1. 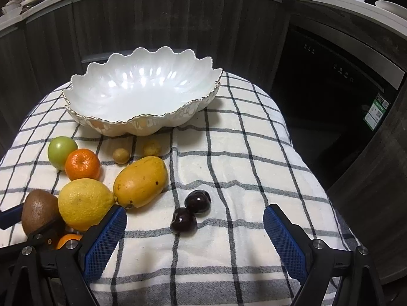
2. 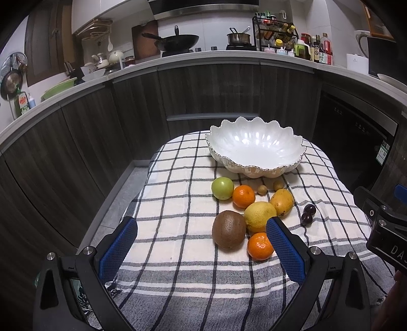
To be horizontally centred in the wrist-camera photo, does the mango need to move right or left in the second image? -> left
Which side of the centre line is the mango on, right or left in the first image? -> left
